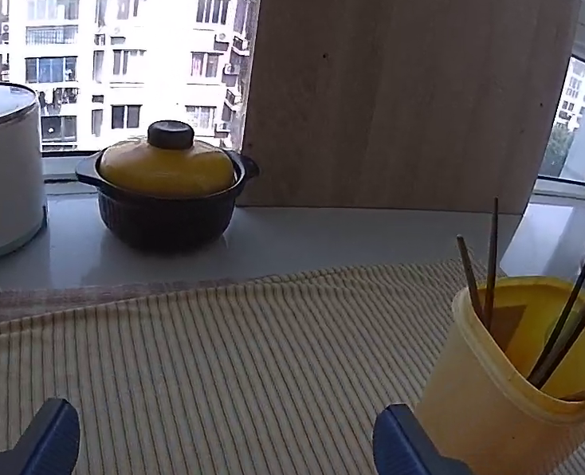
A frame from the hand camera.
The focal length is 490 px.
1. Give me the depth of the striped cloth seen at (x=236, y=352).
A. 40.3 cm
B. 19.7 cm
A. 40.3 cm
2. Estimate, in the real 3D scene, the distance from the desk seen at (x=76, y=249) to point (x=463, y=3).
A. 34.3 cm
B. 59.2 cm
B. 59.2 cm
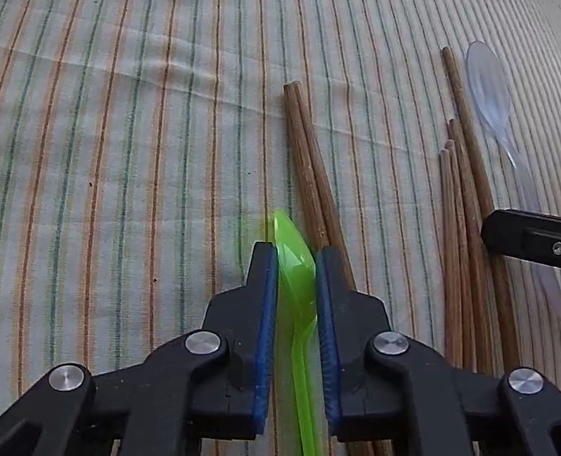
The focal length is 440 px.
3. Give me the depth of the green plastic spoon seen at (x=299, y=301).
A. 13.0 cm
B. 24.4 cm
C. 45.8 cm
A. 13.0 cm
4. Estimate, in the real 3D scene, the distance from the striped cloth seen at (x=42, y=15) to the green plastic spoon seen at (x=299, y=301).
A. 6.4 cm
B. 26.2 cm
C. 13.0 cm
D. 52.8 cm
C. 13.0 cm
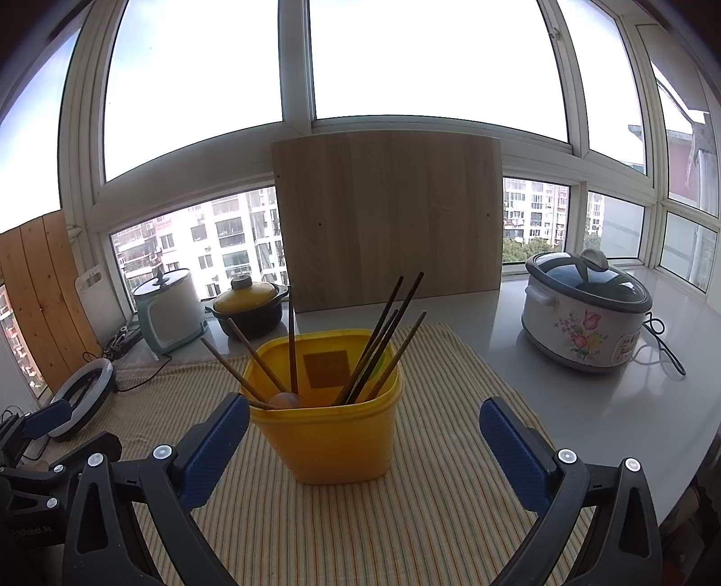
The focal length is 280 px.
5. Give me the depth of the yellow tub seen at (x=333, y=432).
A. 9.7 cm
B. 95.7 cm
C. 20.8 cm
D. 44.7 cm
C. 20.8 cm
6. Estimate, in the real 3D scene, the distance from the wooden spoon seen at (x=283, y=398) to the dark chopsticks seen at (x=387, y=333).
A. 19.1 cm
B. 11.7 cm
B. 11.7 cm
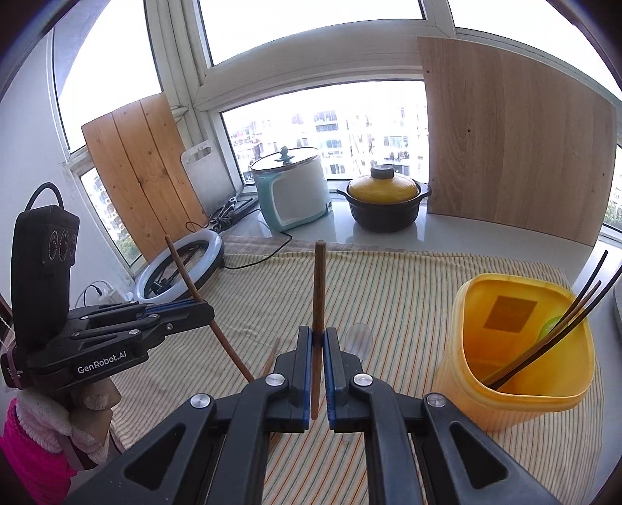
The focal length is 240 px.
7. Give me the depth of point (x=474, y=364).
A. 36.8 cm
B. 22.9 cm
B. 22.9 cm
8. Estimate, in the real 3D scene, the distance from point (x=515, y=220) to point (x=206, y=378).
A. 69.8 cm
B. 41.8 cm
A. 69.8 cm
